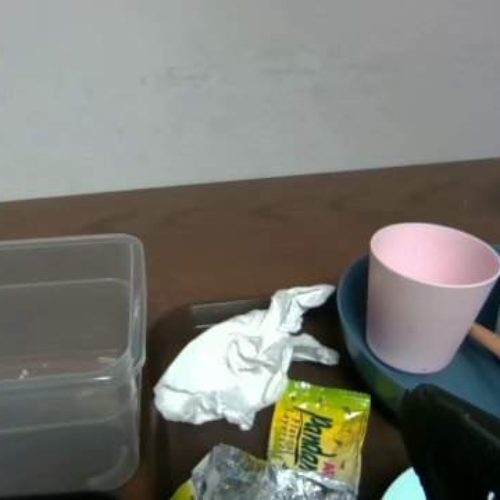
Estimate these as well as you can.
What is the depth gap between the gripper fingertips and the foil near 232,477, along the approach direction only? Approximately 7.3 centimeters
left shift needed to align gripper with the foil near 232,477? No
